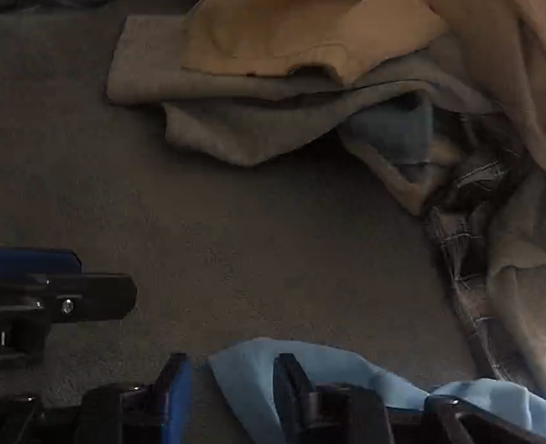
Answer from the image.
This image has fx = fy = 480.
farther one between the spot at pixel (322,394) and the spot at pixel (246,109): the spot at pixel (246,109)
farther one between the spot at pixel (147,93) and the spot at pixel (119,415): the spot at pixel (147,93)
the spot at pixel (376,243) depth estimate: 0.300 m
